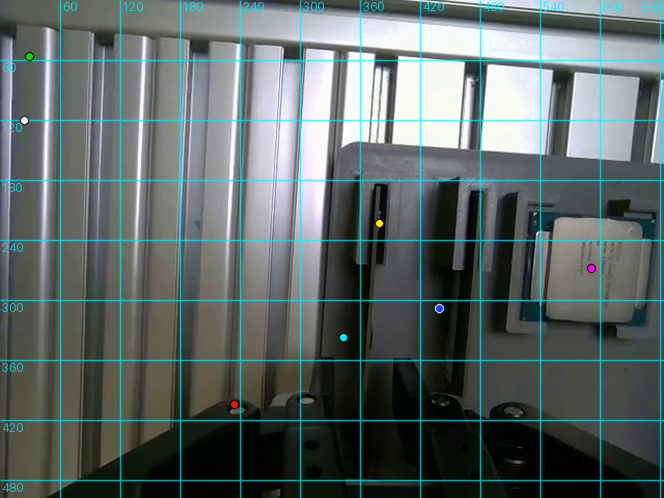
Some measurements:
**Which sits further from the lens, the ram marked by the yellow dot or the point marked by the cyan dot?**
point marked by the cyan dot

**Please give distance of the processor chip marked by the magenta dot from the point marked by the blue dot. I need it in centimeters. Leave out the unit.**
6.3

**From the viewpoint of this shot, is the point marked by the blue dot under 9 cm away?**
No

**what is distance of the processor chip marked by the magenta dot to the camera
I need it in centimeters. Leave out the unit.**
16.3

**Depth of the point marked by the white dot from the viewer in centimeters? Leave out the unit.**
17.2

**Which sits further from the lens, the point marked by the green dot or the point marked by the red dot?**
point marked by the green dot

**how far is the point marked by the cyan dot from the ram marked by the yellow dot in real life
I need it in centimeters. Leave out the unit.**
5.7

